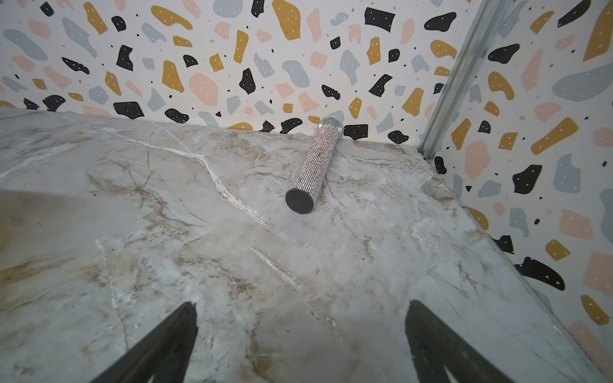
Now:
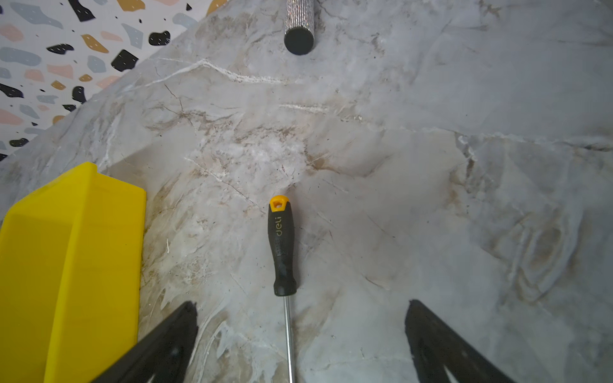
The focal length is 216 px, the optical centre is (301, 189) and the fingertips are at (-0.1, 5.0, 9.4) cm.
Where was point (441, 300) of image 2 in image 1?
out of view
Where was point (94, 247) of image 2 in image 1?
out of view
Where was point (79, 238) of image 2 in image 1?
out of view
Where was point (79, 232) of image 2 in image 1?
out of view
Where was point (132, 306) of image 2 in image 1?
out of view
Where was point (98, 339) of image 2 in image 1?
out of view
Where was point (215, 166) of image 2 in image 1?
[125, 279]
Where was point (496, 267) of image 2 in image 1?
out of view
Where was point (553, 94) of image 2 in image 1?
out of view
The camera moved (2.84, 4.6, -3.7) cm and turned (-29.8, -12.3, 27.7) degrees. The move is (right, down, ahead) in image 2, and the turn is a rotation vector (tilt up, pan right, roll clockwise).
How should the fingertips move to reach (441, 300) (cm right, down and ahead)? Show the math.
Same point in image 1: out of view, so can't triangulate
Depth by eye ≈ 16.2 cm
Right of the camera ≈ 10.5 cm
Down from the camera ≈ 7.8 cm
Offset = (right, down, depth) - fingertips = (10.5, 7.8, 16.2) - (-0.1, 5.0, 9.4) = (10.6, 2.8, 6.8) cm
Between the fingers? no
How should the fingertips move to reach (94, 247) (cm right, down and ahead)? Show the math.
Same point in image 1: out of view, so can't triangulate
Depth by eye ≈ 23.5 cm
Right of the camera ≈ -22.7 cm
Down from the camera ≈ 6.0 cm
Offset = (right, down, depth) - fingertips = (-22.7, 6.0, 23.5) - (-0.1, 5.0, 9.4) = (-22.6, 1.0, 14.1) cm
Between the fingers? no
